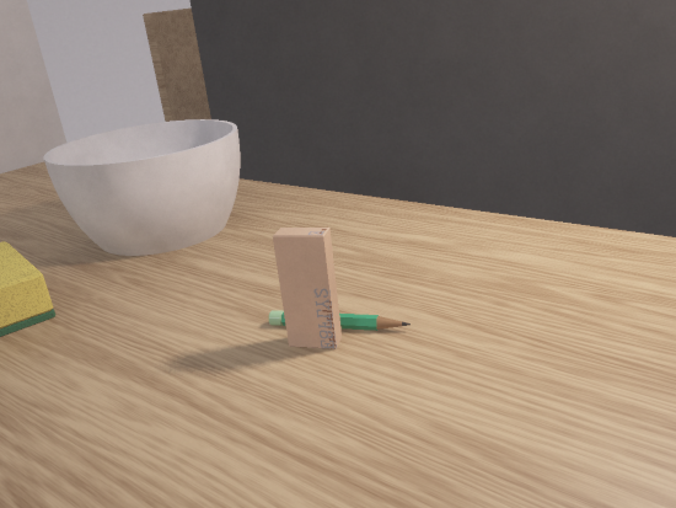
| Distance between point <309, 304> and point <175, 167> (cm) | 22.5cm |
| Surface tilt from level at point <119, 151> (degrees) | 84° |
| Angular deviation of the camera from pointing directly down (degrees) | 68° |
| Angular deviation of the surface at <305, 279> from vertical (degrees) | 0° |
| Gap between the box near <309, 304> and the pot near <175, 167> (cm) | 19.6cm |
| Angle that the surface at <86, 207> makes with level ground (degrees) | 78° |
